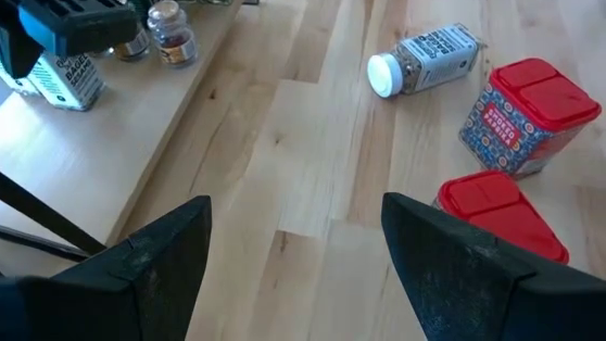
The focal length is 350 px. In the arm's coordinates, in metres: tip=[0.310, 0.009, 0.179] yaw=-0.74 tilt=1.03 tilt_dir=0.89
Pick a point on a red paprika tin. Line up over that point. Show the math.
Red paprika tin: pixel (532, 112)
Where the gripper would land: (301, 336)
Offset right in the image ~ 0.178 m
Offset up in the image ~ 0.126 m
Image right, in the arm's axes = (cos(yaw), sin(yaw)) = (cos(-0.74), sin(-0.74)) = (0.738, -0.674)
Image up, in the arm's axes = (-sin(yaw), cos(yaw)) = (0.674, 0.738)
Move = offset right * image right + offset up * image up = 0.178 * (0.738, -0.674) + 0.126 * (0.674, 0.738) = (0.216, -0.027) m
Goal = tip + move = (0.310, 0.009) + (0.216, -0.027) = (0.526, -0.018) m
Length of the move = sqrt(0.216**2 + (-0.027)**2) = 0.218 m
Already lined up (within 0.02 m)? 0.218 >= 0.02, so no
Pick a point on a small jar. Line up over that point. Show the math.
Small jar: pixel (167, 22)
Where the gripper would land: (301, 336)
Offset right in the image ~ -0.108 m
Offset up in the image ~ 0.248 m
Image right, in the arm's axes = (cos(yaw), sin(yaw)) = (cos(-0.74), sin(-0.74)) = (0.738, -0.674)
Image up, in the arm's axes = (-sin(yaw), cos(yaw)) = (0.674, 0.738)
Move = offset right * image right + offset up * image up = -0.108 * (0.738, -0.674) + 0.248 * (0.674, 0.738) = (0.087, 0.256) m
Goal = tip + move = (0.310, 0.009) + (0.087, 0.256) = (0.397, 0.265) m
Length of the move = sqrt(0.087**2 + 0.256**2) = 0.270 m
Already lined up (within 0.02 m)? 0.270 >= 0.02, so no
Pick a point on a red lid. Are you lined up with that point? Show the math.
Red lid: pixel (542, 92)
Where the gripper would land: (301, 336)
Offset right in the image ~ 0.190 m
Offset up in the image ~ 0.142 m
Image right, in the arm's axes = (cos(yaw), sin(yaw)) = (cos(-0.74), sin(-0.74)) = (0.738, -0.674)
Image up, in the arm's axes = (-sin(yaw), cos(yaw)) = (0.674, 0.738)
Move = offset right * image right + offset up * image up = 0.190 * (0.738, -0.674) + 0.142 * (0.674, 0.738) = (0.236, -0.023) m
Goal = tip + move = (0.310, 0.009) + (0.236, -0.023) = (0.546, -0.014) m
Length of the move = sqrt(0.236**2 + (-0.023)**2) = 0.237 m
Lined up (within 0.02 m)? 0.237 >= 0.02, so no
